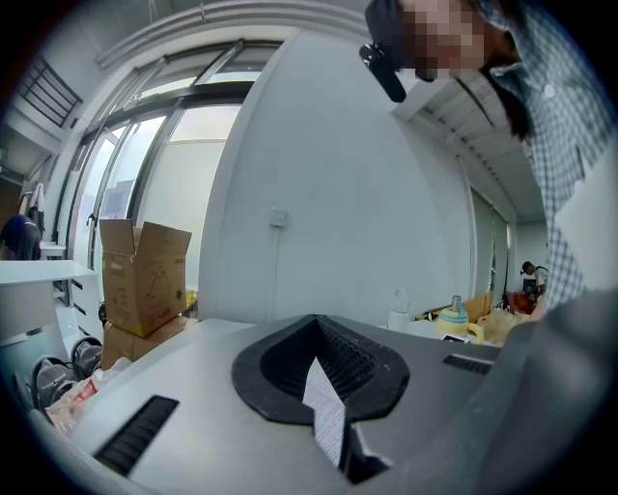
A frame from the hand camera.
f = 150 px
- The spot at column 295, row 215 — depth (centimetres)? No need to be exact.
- Close to 73 cm.
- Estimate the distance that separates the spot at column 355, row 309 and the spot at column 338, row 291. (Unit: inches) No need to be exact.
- Around 6 in.
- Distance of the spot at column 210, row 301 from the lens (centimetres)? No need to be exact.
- 60 cm or so.
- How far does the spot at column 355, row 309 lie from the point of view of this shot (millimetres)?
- It's about 758 mm away.
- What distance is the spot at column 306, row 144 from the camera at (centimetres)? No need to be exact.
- Roughly 76 cm from the viewpoint.
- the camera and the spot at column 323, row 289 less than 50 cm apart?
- No
